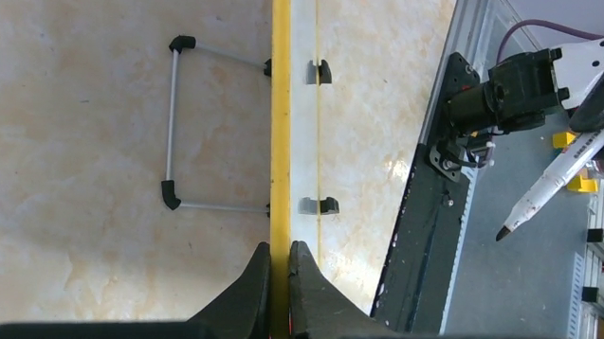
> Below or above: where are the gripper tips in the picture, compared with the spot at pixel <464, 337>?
Above
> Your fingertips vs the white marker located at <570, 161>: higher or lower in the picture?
Lower
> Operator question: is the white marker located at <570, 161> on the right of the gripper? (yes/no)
Yes
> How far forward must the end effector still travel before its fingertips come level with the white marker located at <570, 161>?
About 4.0 cm
